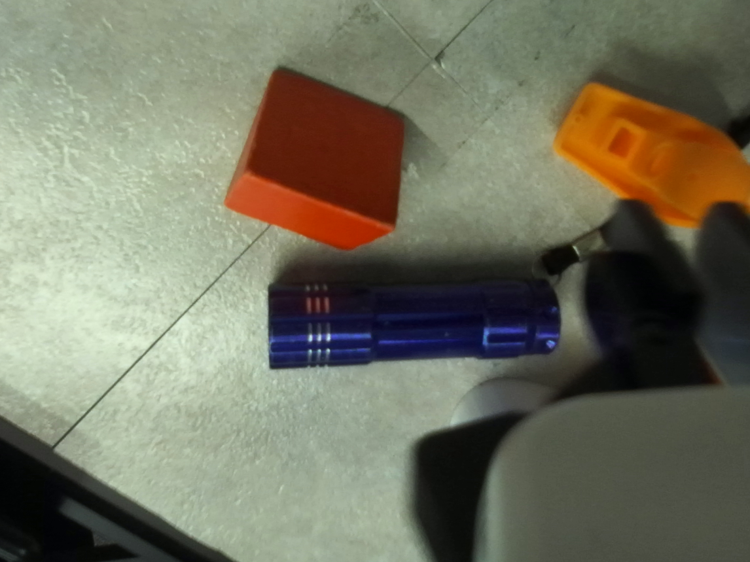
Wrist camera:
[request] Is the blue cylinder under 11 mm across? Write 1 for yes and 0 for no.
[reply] 0
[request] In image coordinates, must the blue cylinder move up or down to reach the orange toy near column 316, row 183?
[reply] Up.
